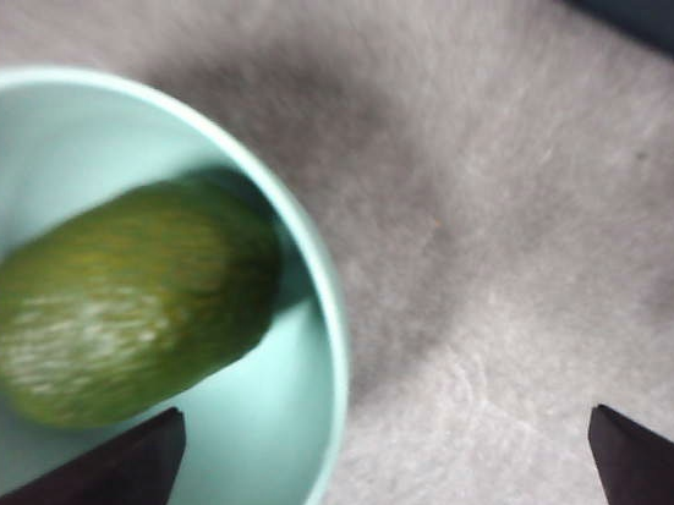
What two moves in the plane perpendicular to the gripper's axis would put the TCP in line with the dark green avocado? A rough figure will do.
6 cm to the left and 2 cm up
Looking at the image, is the teal bowl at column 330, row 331 situated on the gripper's left or right?
left
Looking through the wrist camera, do I go up or down to face the teal bowl head-on?
up
